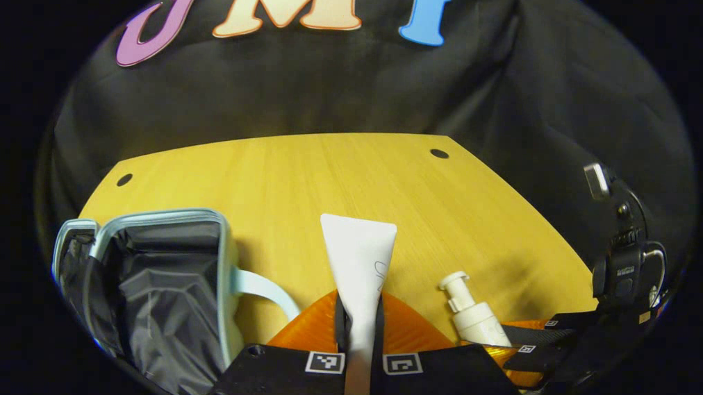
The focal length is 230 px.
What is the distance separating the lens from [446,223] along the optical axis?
341 millimetres

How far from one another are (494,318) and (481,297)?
6.4 centimetres

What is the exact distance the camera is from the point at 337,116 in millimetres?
580

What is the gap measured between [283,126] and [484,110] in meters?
0.712

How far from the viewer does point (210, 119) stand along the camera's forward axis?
1.539 ft

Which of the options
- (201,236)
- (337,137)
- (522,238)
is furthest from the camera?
(337,137)

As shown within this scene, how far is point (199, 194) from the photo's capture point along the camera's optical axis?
345 millimetres

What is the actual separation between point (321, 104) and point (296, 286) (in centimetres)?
49.9

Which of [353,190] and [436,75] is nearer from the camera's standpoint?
[353,190]

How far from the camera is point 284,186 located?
387 mm

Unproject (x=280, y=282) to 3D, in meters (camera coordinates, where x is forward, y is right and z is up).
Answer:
(0.237, -0.086, -0.114)

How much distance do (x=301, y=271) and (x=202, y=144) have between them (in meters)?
0.515

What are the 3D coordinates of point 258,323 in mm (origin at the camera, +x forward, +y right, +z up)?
(190, -105, -154)

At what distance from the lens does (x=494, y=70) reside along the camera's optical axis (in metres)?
0.543

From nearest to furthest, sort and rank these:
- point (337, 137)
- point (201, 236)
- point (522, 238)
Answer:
1. point (201, 236)
2. point (522, 238)
3. point (337, 137)

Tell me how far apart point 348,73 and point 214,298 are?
0.586 m

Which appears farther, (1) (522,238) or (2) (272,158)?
(2) (272,158)

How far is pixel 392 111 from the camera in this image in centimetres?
60.7

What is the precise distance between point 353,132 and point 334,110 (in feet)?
0.335

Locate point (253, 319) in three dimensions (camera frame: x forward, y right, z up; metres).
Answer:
(0.193, -0.110, -0.151)

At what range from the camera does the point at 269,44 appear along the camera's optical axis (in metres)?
0.375

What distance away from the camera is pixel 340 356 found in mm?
62

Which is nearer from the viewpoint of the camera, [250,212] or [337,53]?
[250,212]
